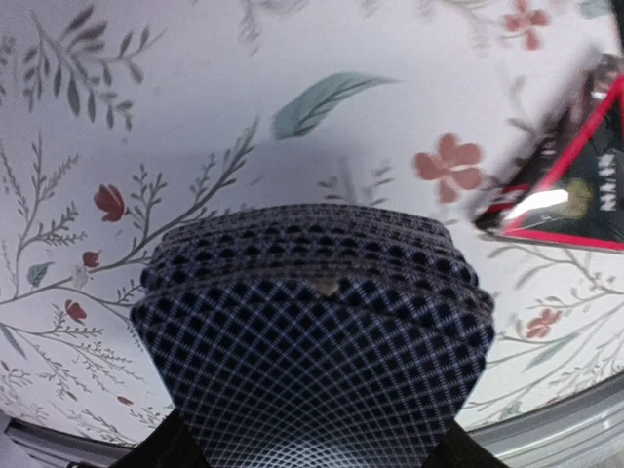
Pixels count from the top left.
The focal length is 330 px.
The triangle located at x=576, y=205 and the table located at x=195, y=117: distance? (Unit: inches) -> Looks like 4.2 inches.
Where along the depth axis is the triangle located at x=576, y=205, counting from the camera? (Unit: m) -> 0.072 meters.
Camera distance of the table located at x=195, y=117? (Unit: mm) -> About 77 millimeters.
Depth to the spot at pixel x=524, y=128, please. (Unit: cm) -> The depth is 7.4 centimeters.
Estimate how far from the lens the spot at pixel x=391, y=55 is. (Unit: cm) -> It's 6.9 centimeters away.
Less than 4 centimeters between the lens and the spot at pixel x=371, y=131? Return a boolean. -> False
